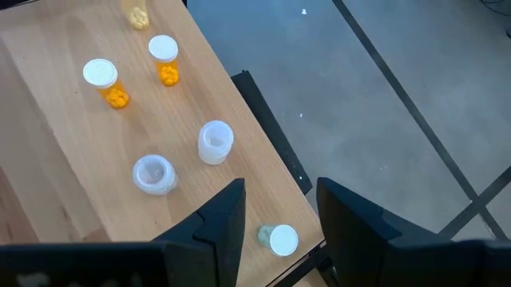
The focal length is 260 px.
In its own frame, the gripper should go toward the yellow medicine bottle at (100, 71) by fifteen centimetres to the left and four centimetres up.
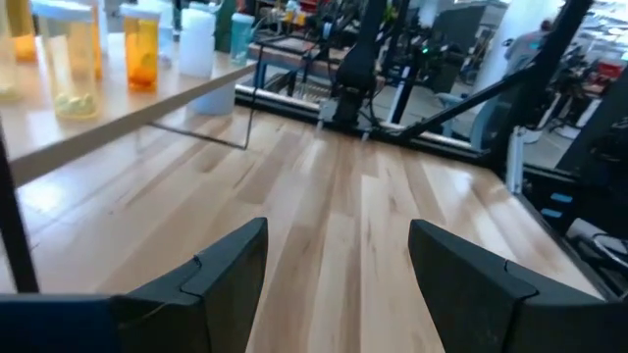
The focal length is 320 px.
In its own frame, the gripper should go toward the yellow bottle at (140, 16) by fourteen centimetres to the left and nine centimetres up.
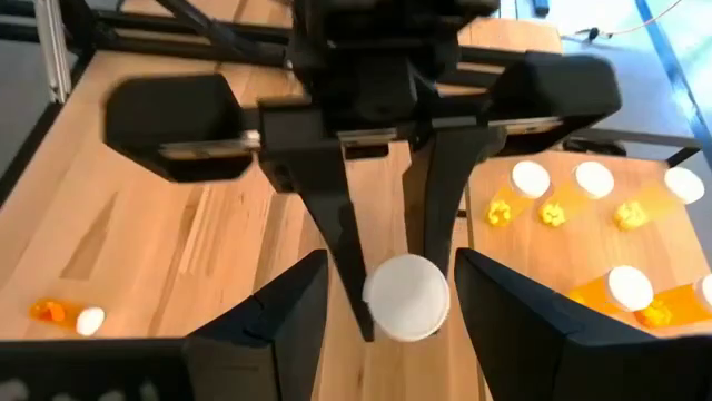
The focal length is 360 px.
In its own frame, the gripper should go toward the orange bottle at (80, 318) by twenty-nine centimetres to the left and eighteen centimetres down.
